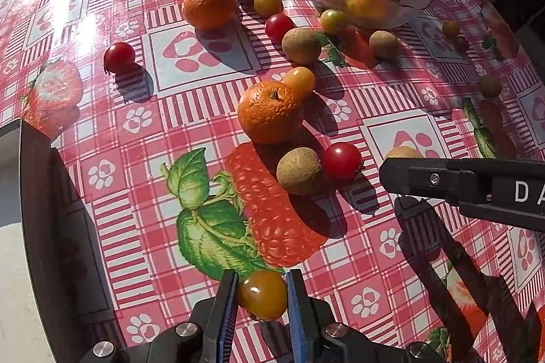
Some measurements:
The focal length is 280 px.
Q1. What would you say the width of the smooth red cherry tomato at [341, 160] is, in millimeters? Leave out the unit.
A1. 22

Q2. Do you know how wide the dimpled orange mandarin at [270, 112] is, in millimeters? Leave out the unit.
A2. 34

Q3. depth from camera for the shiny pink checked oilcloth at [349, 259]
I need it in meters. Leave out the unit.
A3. 0.154

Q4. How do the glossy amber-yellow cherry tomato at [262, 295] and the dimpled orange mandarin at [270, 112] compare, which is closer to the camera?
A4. glossy amber-yellow cherry tomato

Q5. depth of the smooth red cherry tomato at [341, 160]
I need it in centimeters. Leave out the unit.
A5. 14.6

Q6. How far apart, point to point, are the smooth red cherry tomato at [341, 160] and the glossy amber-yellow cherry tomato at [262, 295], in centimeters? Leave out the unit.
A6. 8.4

